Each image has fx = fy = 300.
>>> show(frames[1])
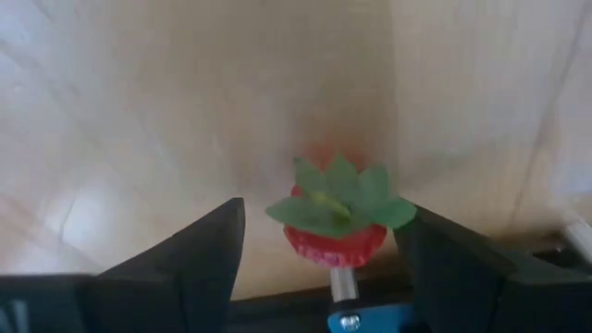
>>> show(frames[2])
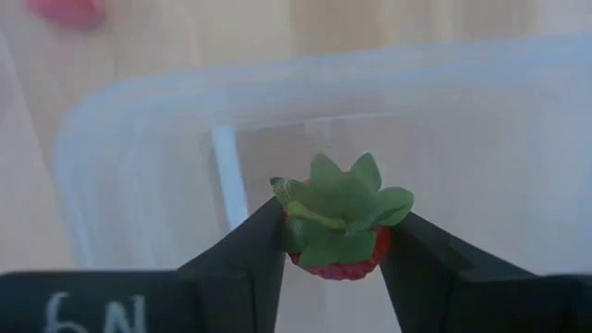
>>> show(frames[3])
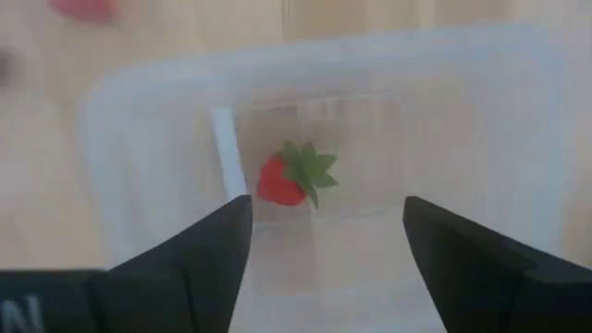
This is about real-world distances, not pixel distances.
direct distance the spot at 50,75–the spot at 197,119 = 85mm.
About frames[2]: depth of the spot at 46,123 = 150mm.
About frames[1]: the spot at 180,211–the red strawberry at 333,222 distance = 61mm.
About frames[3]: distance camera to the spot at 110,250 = 200mm.
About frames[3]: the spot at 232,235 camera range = 89mm.
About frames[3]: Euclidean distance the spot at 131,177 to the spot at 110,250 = 54mm.
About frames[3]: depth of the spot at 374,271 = 229mm.
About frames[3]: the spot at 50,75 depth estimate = 171mm.
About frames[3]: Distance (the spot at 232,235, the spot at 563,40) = 264mm.
